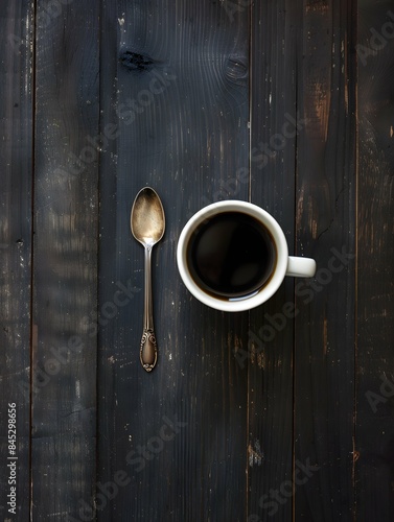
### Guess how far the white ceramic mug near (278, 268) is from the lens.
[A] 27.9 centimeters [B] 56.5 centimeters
B

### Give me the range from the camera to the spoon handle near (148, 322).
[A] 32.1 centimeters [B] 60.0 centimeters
B

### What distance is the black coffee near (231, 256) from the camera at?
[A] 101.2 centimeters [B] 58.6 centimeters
B

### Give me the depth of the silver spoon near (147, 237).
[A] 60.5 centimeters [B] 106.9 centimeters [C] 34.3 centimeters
A

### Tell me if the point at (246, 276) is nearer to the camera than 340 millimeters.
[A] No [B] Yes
A

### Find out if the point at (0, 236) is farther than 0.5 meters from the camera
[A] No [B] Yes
B

